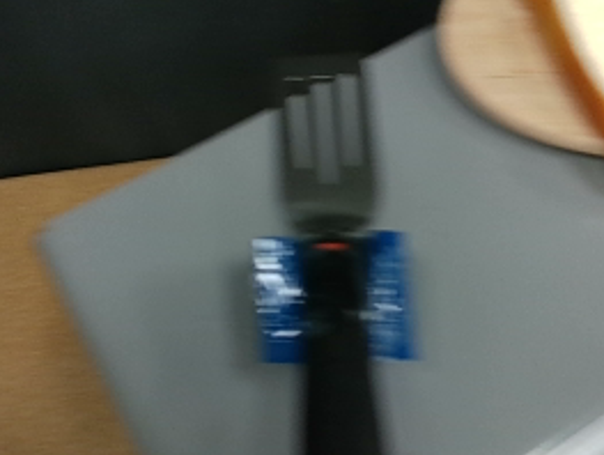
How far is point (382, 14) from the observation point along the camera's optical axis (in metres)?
0.505

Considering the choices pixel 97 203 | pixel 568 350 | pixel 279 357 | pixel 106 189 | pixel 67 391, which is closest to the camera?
pixel 279 357

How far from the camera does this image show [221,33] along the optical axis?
0.495m

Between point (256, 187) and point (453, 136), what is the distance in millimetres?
87

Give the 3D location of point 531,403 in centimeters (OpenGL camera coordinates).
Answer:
(8.2, -6.3, -25.0)

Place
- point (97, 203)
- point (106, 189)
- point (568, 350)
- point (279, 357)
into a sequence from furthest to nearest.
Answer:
point (106, 189) > point (97, 203) > point (568, 350) > point (279, 357)

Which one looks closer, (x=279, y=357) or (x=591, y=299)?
(x=279, y=357)

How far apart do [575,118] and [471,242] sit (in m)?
0.065

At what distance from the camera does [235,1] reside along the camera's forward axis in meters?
0.472

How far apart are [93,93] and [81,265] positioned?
274 mm

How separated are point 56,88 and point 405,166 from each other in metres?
0.322

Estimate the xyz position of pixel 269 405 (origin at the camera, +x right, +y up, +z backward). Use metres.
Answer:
(-0.012, -0.065, -0.256)

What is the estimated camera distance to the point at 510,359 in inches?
10.11

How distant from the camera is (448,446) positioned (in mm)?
246

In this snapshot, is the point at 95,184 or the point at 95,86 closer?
the point at 95,86

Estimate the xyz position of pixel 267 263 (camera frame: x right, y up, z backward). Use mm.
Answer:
(-11, -12, -228)

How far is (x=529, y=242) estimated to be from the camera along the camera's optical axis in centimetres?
27.5

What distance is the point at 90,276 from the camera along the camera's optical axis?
28.4 cm

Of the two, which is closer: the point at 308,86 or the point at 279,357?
the point at 279,357

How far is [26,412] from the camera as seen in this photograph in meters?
0.510

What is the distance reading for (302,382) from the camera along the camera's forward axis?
7.96 inches

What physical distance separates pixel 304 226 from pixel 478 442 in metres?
0.103

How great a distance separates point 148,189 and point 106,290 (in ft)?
0.151
